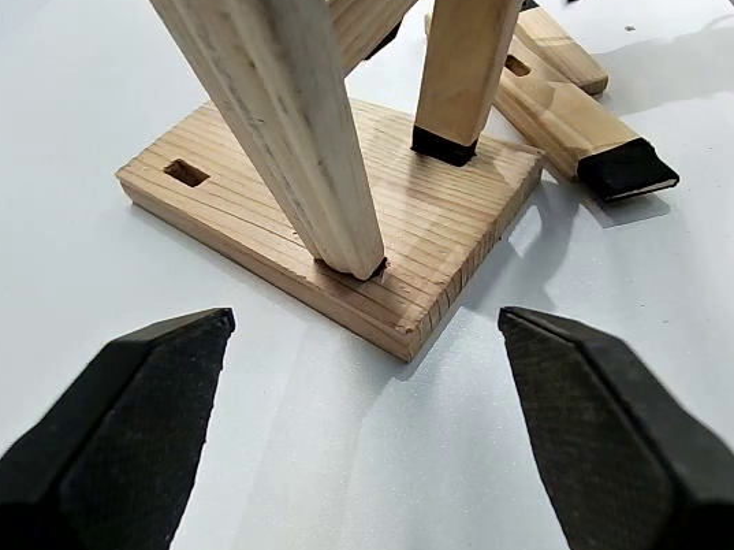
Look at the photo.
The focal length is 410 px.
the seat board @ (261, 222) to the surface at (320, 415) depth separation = 4.4 centimeters
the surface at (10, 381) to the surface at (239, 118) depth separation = 10.4 centimeters
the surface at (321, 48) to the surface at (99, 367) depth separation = 3.4 centimeters
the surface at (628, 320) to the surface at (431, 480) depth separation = 3.0 centimeters
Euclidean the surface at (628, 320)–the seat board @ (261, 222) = 19.0 centimeters
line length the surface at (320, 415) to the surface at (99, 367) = 13.5 centimeters
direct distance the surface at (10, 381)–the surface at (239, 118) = 21.8 centimeters
